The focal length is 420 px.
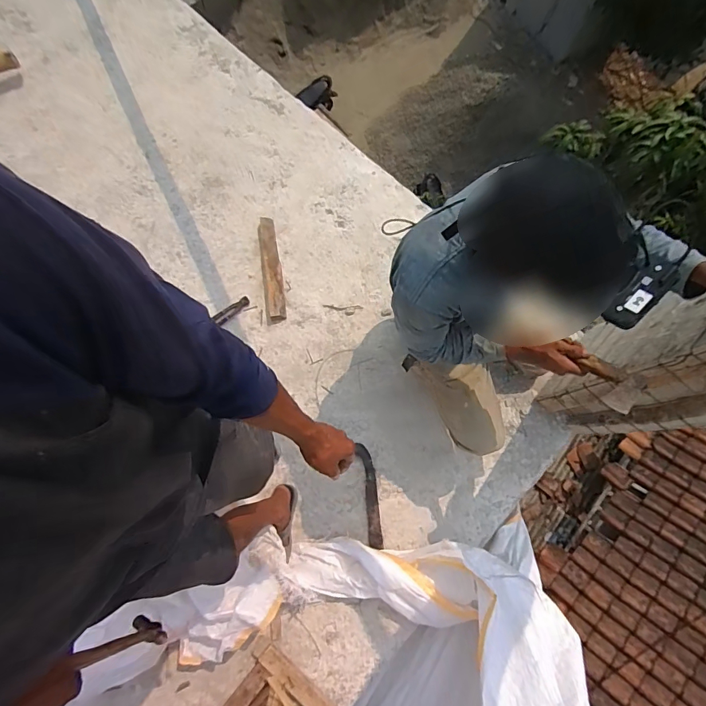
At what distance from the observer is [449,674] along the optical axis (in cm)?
129.9

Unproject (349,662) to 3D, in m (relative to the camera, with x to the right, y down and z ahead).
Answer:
(-0.010, 0.966, 1.283)

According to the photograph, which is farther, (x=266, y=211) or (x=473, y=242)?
(x=266, y=211)

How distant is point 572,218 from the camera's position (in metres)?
0.752

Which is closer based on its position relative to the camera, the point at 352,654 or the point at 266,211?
the point at 352,654

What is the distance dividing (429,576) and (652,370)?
84.5 centimetres

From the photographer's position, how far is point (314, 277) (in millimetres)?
1613

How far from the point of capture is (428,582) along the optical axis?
4.113 ft

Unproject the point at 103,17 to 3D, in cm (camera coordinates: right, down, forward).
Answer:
(-108.6, -145.7, 187.6)

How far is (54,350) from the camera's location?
0.182m

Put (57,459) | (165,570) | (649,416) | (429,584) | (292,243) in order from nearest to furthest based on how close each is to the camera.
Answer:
(57,459), (165,570), (649,416), (429,584), (292,243)

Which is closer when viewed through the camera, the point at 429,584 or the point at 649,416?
the point at 649,416

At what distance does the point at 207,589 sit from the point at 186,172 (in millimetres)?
1510

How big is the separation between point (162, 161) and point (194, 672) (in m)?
1.841

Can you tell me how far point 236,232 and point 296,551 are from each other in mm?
1190

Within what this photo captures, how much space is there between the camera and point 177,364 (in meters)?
0.311

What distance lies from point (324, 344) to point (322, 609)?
2.873ft

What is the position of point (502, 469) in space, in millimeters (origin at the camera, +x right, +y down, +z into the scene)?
(511, 398, 1440)

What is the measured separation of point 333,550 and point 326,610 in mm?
200

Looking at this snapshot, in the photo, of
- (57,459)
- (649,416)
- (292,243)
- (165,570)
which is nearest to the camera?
(57,459)

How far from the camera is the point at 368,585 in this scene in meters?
1.241

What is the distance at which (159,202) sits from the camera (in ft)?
5.584

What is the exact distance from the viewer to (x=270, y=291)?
5.120ft
